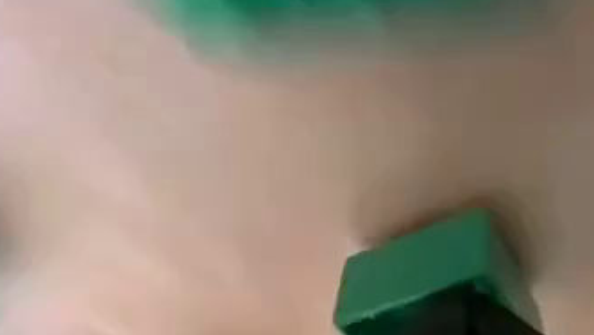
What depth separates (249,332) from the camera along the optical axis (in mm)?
127

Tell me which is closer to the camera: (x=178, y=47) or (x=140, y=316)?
(x=178, y=47)

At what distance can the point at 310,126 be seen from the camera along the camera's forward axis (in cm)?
9.7

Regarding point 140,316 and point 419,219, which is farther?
point 140,316

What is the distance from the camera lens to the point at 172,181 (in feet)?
0.36

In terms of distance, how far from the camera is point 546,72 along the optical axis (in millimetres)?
82

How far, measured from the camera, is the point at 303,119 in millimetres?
97

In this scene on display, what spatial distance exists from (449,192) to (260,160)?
3.3cm

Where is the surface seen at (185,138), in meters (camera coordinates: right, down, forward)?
(-0.018, -0.005, 0.105)

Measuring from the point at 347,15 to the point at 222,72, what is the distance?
22 mm

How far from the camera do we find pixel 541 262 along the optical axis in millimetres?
100

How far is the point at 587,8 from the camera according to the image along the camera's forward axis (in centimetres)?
7.6

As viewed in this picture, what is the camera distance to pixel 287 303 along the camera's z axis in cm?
12.0

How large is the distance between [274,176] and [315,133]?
1.2 cm

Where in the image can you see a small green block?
(423,274)

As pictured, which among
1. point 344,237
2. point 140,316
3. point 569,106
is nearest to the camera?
point 569,106

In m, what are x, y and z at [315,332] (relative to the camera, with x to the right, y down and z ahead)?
(0.004, 0.035, 0.123)
